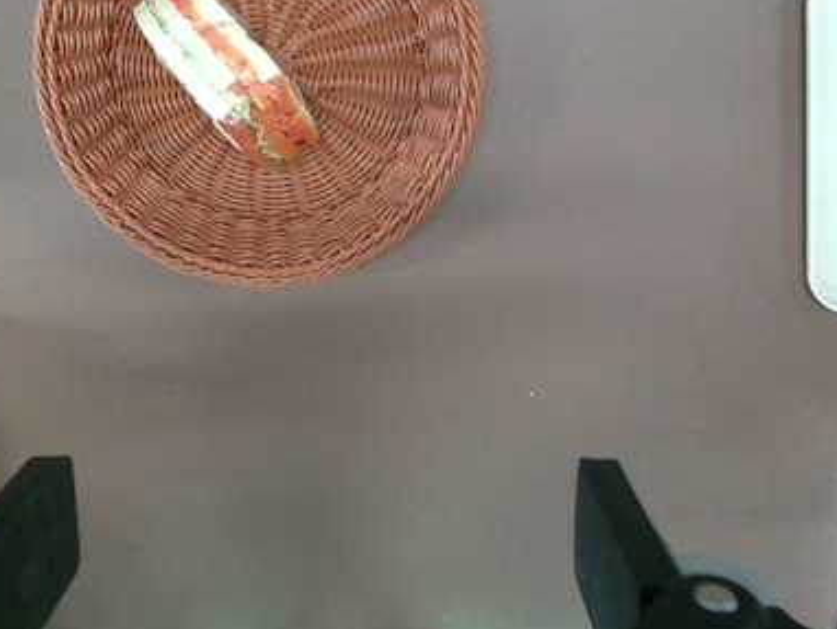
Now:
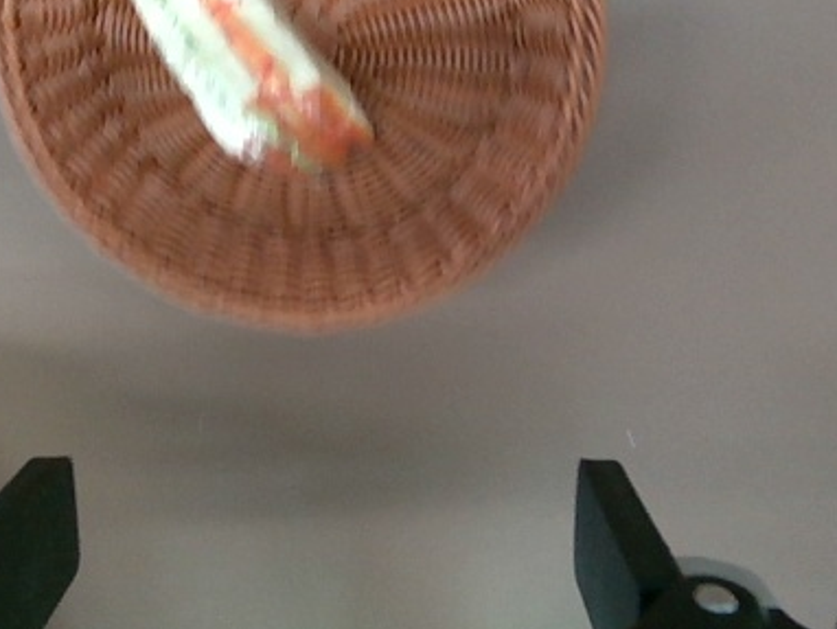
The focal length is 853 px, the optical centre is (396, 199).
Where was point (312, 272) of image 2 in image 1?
[272, 244]
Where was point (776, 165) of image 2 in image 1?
[625, 162]
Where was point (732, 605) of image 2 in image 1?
on the gripper
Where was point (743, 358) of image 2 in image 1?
[615, 320]
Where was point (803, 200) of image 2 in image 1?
[647, 189]
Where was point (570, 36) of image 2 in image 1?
[460, 58]
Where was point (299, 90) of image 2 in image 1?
[264, 79]
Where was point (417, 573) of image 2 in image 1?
[360, 525]
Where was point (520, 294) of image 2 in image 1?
[436, 270]
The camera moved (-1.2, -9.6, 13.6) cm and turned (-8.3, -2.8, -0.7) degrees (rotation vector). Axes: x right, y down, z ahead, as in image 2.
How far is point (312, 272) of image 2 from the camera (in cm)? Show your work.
In image 1: (272, 244)
Lens distortion: small
Corrected for the turn = (272, 244) rotated by (8.3, 2.8, 0.7) degrees = (314, 119)
Disparity in y = 119 - 272 = -153 px
Pixels from centre = 119 - 199 = -80 px
Depth = (focal length · move down - pixels from centre · move ahead) / disparity = (853 · (-9.6) - (-80) · 13.6) / (-153) = (-8188.8 - (-1088)) / (-153) = -7100.8 / (-153) = 46.4 cm
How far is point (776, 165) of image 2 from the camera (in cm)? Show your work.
In image 1: (625, 162)
Lens distortion: small
Corrected for the turn = (625, 162) rotated by (8.3, 2.8, 0.7) degrees = (676, 38)
Disparity in y = 38 - 165 = -127 px
Pixels from centre = 38 - 199 = -161 px
Depth = (focal length · move down - pixels from centre · move ahead) / disparity = (853 · (-9.6) - (-161) · 13.6) / (-127) = (-8188.8 - (-2189.6)) / (-127) = -5999.2 / (-127) = 47.2 cm
